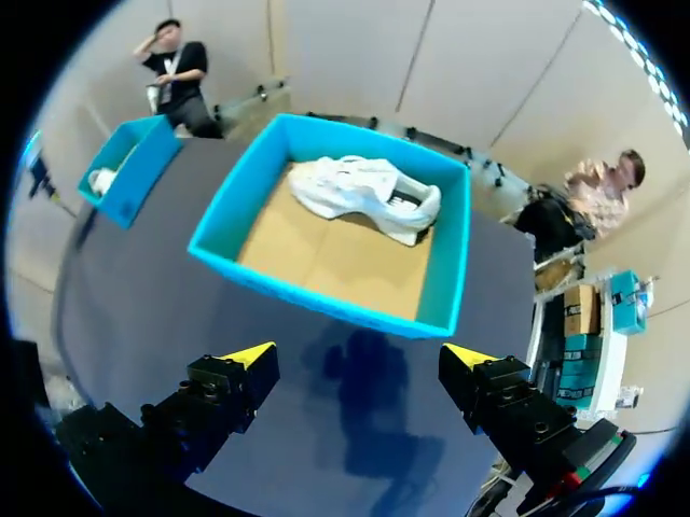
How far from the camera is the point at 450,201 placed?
399mm

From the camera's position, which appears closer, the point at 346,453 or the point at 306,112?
the point at 346,453

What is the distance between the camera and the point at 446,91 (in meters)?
1.126

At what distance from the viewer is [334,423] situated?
0.323 metres

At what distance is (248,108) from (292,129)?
6.604 ft

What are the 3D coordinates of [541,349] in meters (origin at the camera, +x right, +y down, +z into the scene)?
(1.180, 0.551, 1.046)

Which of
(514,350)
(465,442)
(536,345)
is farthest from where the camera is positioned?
(536,345)

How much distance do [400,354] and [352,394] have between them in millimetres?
111

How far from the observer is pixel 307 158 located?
0.454m

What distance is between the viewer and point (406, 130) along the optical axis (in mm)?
1630

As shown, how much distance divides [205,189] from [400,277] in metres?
0.494

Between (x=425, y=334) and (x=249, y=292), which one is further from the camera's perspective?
(x=249, y=292)

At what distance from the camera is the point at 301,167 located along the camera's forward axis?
39.1cm

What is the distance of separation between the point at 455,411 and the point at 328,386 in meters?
0.255

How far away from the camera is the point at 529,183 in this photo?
1.621m

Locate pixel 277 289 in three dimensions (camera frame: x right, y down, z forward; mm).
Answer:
(-105, 31, 275)

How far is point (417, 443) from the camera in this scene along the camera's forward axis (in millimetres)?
322

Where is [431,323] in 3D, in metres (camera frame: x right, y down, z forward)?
(0.108, 0.089, 0.322)

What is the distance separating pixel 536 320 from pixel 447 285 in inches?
57.37

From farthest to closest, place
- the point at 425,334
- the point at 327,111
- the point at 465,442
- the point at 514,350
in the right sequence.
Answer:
the point at 327,111, the point at 514,350, the point at 465,442, the point at 425,334

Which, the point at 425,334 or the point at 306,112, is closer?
the point at 425,334

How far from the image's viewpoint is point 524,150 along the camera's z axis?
132.2 centimetres

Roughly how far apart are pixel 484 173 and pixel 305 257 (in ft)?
6.176
